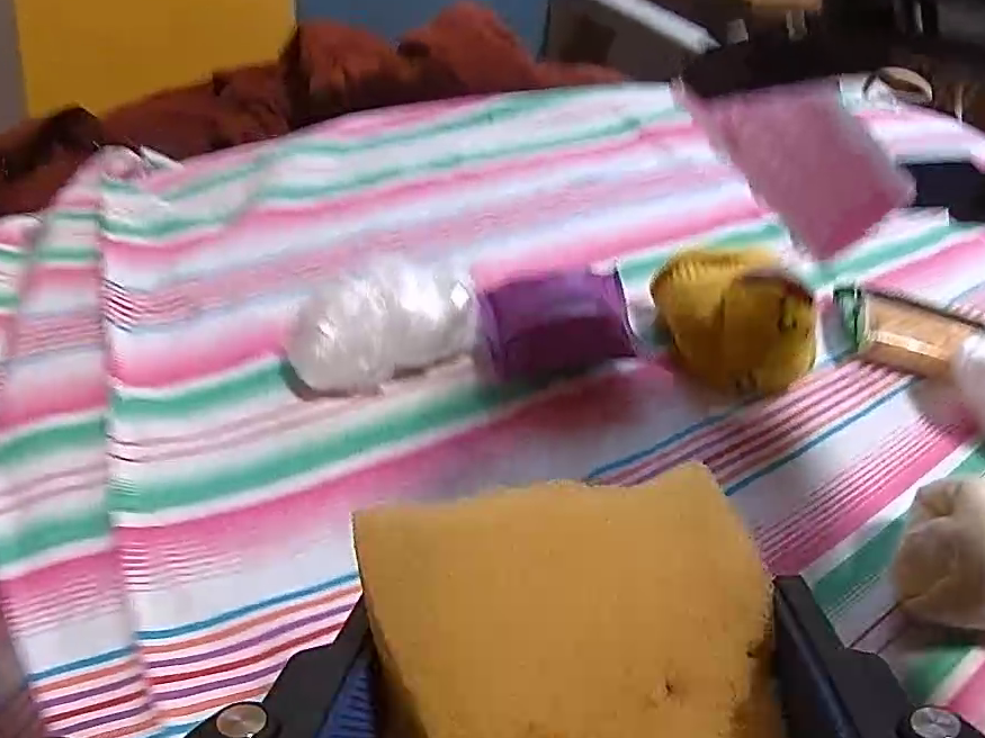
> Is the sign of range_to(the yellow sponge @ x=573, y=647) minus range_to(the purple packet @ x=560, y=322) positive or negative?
Negative.
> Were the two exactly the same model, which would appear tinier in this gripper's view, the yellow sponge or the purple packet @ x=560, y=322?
The purple packet.
